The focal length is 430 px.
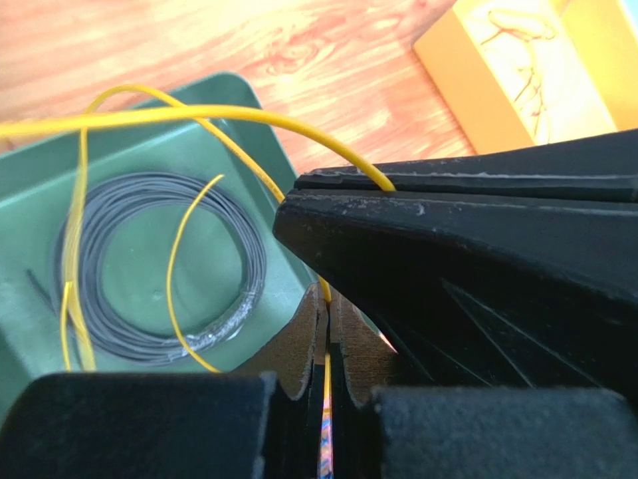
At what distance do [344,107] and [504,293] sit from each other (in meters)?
0.296

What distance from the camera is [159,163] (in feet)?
0.911

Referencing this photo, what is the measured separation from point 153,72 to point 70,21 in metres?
0.054

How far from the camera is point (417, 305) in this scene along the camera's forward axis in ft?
0.243

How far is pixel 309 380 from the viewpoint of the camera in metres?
0.073

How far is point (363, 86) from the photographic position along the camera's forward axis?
13.41 inches

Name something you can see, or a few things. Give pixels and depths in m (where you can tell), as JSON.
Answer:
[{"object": "yellow cable", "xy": [160, 115]}, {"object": "grey coil", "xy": [239, 249], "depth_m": 0.290}]

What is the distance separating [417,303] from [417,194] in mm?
19

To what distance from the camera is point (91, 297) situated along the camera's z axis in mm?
256

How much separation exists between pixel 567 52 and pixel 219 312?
42.0 centimetres

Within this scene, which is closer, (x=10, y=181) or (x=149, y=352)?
(x=10, y=181)

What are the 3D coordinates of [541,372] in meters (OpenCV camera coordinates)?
(0.033, 0.020, 0.062)

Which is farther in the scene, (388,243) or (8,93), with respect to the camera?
(8,93)

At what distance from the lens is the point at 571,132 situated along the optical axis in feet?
1.373

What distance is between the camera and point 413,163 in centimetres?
7.6

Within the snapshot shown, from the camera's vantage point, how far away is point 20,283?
0.246 metres

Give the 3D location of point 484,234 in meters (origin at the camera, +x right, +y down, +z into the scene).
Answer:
(0.022, -0.001, 0.057)
